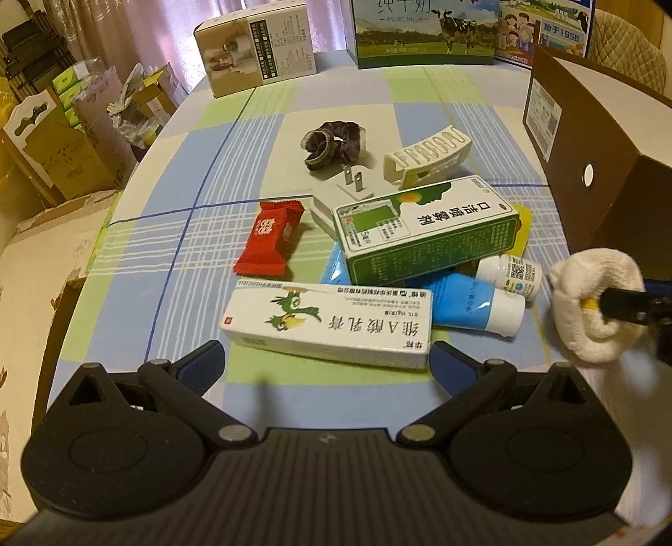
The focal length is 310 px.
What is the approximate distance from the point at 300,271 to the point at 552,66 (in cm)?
33.1

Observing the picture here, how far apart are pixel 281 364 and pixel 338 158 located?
21.4cm

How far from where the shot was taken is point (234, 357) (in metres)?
0.204

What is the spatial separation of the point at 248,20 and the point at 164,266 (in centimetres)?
39.6

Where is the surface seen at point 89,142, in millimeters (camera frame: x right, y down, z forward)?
(-778, -410, 744)

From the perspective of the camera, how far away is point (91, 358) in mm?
213

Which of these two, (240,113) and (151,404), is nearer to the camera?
(151,404)

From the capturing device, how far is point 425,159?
0.240 meters

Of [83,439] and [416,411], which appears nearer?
[83,439]

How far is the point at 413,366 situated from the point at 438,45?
1.765ft

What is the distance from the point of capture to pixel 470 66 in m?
0.451

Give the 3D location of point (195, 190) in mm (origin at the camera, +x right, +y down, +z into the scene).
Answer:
(-147, -85, 320)

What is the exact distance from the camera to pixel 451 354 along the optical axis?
0.382 ft

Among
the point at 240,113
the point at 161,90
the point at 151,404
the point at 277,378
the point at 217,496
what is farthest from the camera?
the point at 161,90

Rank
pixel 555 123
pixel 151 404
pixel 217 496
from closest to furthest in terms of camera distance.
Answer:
pixel 217 496
pixel 151 404
pixel 555 123

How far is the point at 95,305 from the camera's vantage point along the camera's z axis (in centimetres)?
24.7

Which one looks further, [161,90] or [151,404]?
[161,90]

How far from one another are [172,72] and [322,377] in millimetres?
1146

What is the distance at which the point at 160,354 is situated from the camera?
21.0 centimetres

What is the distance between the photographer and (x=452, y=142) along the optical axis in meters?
0.247

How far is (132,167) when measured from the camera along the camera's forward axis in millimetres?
1015

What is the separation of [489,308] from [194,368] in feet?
0.540

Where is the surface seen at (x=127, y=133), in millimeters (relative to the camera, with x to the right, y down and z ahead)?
(-669, -451, 826)
